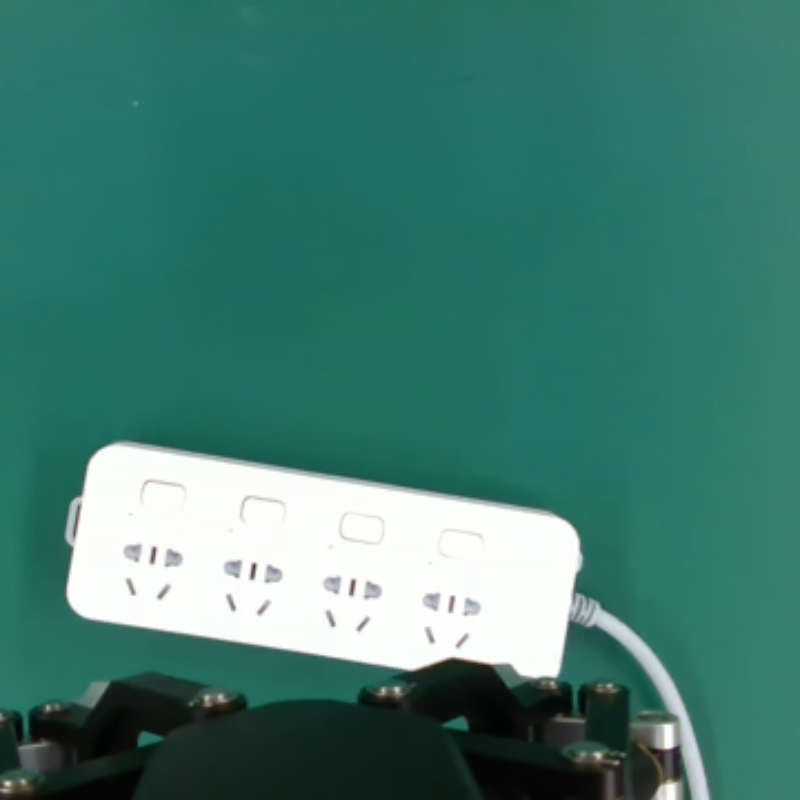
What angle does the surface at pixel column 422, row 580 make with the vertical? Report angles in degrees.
around 89 deg

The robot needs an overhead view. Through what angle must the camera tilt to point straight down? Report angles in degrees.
around 6 deg

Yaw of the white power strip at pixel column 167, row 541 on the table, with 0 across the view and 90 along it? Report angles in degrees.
around 9 deg

